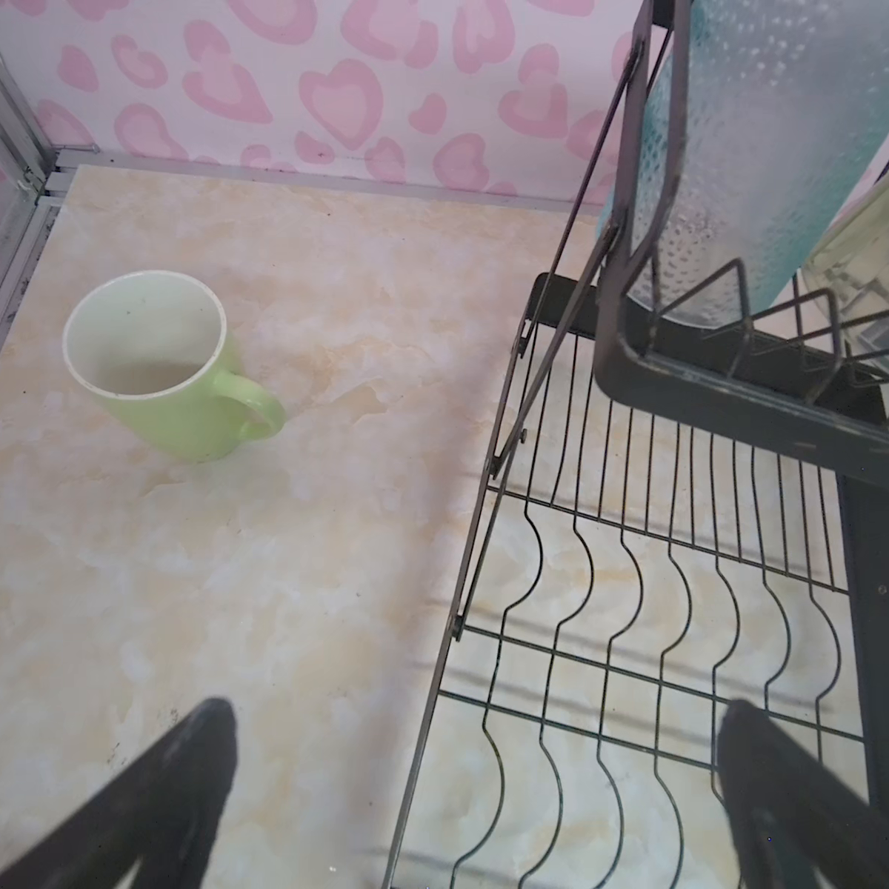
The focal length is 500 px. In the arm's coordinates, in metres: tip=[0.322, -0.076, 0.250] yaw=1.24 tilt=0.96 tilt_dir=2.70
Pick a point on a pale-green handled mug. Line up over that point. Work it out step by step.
Pale-green handled mug: pixel (151, 353)
Spot straight below the gripper: (409, 727)
Error right in the picture ≈ -0.182 m
Error up in the picture ≈ 0.208 m
Picture right, in the arm's axes = (cos(yaw), sin(yaw)) = (cos(1.24), sin(1.24)) = (0.325, 0.946)
Picture up, in the arm's axes = (-sin(yaw), cos(yaw)) = (-0.946, 0.325)
Move = error right × picture right + error up × picture up = -0.182 × (0.325, 0.946) + 0.208 × (-0.946, 0.325) = (-0.256, -0.105) m
Target = tip + move = (0.322, -0.076) + (-0.256, -0.105) = (0.066, -0.181) m
Distance to move = √((-0.256)² + (-0.105)²) = 0.277 m
Lined up to begin with (within 0.02 m)? 0.277 ≥ 0.02, so no
